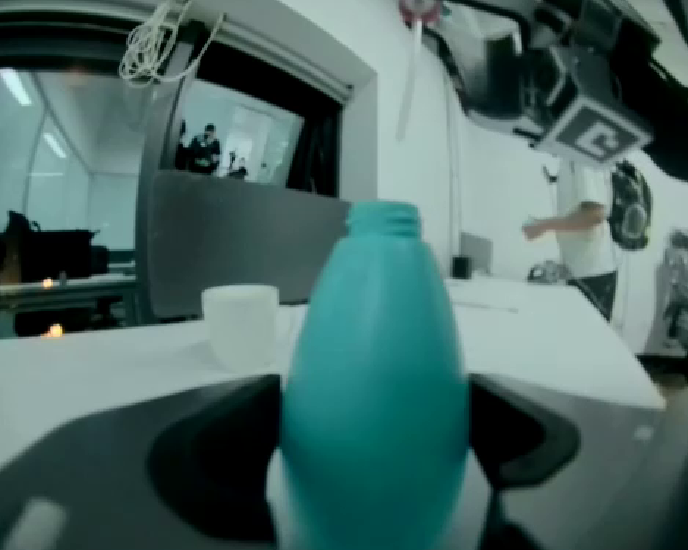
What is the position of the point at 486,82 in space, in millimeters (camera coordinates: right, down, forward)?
(94, -134, 102)

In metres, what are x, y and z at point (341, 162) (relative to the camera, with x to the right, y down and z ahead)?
(-0.023, -0.561, 1.023)

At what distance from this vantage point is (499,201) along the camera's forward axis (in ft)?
5.299

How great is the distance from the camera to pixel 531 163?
4.468 feet

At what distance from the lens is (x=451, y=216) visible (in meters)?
1.606

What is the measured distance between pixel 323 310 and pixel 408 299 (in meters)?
0.026

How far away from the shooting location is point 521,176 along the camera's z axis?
1447 mm

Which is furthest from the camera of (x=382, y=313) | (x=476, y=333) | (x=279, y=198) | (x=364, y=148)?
(x=364, y=148)

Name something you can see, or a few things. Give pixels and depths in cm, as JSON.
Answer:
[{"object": "teal spray bottle", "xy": [373, 392], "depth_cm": 5.4}]

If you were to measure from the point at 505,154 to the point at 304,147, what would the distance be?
1751 millimetres

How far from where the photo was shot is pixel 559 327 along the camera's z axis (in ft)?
0.930

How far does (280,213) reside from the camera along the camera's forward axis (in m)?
0.427

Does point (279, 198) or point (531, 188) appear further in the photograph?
point (531, 188)

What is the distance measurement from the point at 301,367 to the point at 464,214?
1.918 meters

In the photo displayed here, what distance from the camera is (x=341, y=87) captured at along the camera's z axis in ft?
2.940

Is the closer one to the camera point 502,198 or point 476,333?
point 476,333

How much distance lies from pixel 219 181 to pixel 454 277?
0.997 m

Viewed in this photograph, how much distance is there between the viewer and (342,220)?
531 mm
